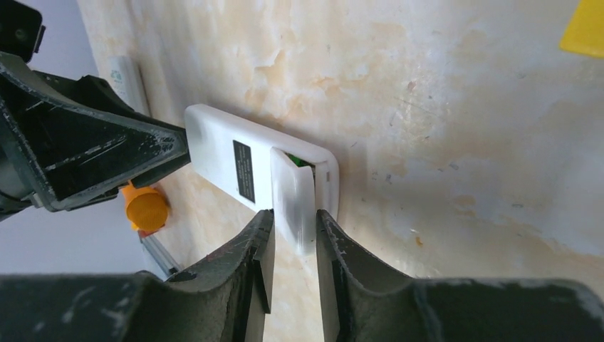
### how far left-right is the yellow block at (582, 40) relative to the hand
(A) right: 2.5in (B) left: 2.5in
A

